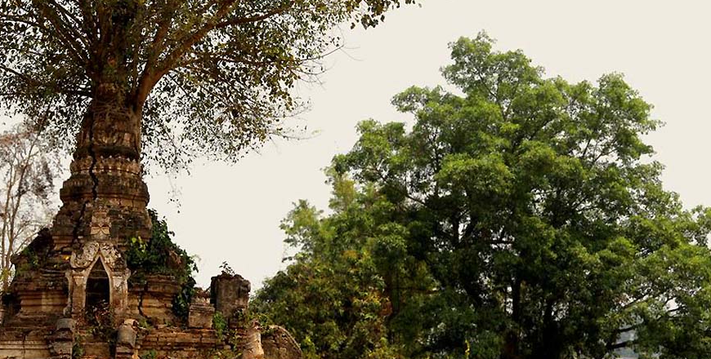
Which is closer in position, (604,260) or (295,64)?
(295,64)

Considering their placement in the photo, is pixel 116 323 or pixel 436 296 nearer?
pixel 116 323

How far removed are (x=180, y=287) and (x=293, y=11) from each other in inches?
275

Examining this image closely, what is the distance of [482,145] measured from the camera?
23.9m

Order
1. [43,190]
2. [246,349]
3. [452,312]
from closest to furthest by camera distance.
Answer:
1. [246,349]
2. [452,312]
3. [43,190]

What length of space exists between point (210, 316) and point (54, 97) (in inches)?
316

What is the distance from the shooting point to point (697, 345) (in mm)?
21882

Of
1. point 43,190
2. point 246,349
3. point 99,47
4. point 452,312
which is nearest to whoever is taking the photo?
point 246,349

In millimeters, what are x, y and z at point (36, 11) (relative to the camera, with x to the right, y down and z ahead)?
(-6911, -3655, 16624)

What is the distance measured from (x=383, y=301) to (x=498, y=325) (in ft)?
12.0

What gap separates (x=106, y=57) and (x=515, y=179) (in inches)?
480

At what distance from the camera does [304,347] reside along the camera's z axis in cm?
2146

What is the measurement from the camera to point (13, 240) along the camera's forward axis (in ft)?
98.6

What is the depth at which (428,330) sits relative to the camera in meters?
23.3

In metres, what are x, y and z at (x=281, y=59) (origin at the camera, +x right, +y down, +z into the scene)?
(-1.67, -2.73, 17.63)

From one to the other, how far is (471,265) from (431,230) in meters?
1.60

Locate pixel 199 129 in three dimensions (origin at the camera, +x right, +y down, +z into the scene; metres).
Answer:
(-4.25, -1.37, 21.24)

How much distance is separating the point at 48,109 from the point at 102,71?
13.0 ft

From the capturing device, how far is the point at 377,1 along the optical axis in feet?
53.1

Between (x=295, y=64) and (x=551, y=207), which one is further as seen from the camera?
(x=551, y=207)

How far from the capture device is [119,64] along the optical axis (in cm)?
1609

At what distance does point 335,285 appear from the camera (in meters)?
23.1

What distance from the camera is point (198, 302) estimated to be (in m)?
14.4
